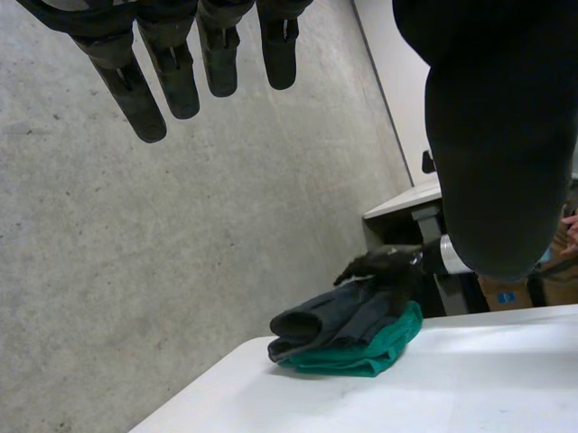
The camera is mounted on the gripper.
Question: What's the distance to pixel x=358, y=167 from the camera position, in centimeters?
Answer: Around 185.4 centimeters.

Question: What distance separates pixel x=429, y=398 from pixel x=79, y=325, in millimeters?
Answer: It comes to 568 millimeters.

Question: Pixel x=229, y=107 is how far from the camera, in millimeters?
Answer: Maybe 1101 millimeters.

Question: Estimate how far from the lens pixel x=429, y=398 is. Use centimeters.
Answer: 43.6 centimeters.

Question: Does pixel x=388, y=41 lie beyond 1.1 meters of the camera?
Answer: Yes

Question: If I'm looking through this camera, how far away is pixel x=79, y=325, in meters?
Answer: The camera is 0.611 meters from pixel x=79, y=325.

